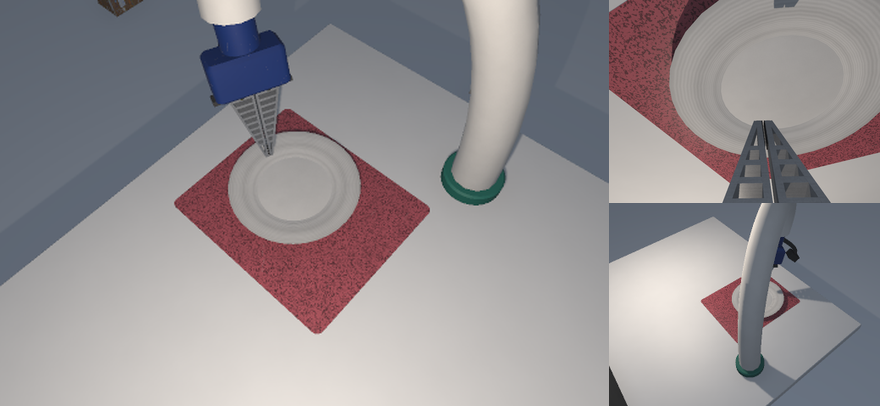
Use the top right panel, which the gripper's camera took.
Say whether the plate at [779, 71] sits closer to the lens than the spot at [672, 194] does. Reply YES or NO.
YES
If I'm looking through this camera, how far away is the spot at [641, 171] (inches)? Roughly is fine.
Measured from the camera, the spot at [641, 171] is 12 in away.
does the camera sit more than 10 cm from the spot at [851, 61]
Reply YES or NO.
YES
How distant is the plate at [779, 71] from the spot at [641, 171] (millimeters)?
The Euclidean distance from the spot at [641, 171] to the plate at [779, 71] measures 255 mm.
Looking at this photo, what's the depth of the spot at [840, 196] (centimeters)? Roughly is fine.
The spot at [840, 196] appears at a camera distance of 39 cm.
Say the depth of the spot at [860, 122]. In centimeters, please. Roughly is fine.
The range from the camera to the spot at [860, 122] is 21 cm.
